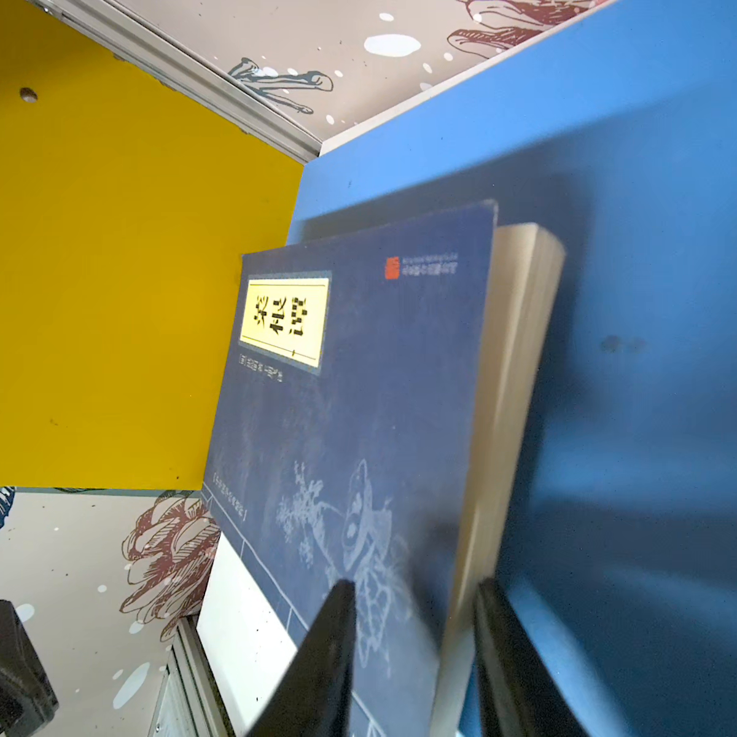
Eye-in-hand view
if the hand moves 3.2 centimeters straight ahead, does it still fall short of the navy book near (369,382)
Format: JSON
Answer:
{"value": true}
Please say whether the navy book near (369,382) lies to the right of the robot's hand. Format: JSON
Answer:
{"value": false}
